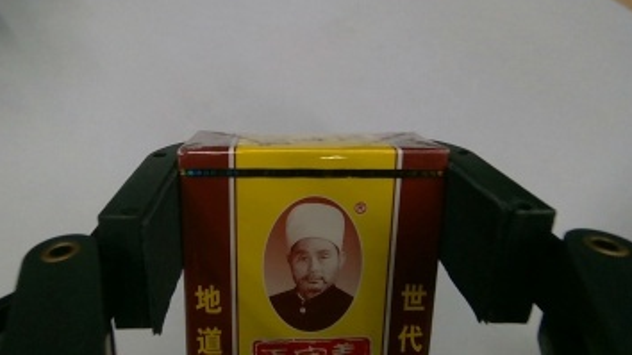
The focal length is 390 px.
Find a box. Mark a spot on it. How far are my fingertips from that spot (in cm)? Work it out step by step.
Where the fingertips would meet: pixel (305, 163), depth: about 11.2 cm
Box: pixel (313, 209), depth: about 7.5 cm
Forward = object depth - fingertip depth = 7.5 - 11.2 = -3.7 cm
Right of the fingertips: about -0.1 cm
Down from the fingertips: about 0.7 cm
Straight-line distance = sqrt(forward^2 + right^2 + down^2) = sqrt((-3.7)^2 + (-0.1)^2 + 0.7^2) = 3.8 cm
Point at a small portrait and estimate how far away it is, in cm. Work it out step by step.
Position in the image: (313, 259)
Edge pixels: (265, 264), (359, 264)
Size in the image = 359 - 265 = 94 px
Actual size: about 1.9 cm
Depth = focal length * actual size / size in the image = 390 * 1.9 / 94 = 7.9 cm
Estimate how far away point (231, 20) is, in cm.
27.8
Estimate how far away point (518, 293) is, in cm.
6.6
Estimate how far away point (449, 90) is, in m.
0.26
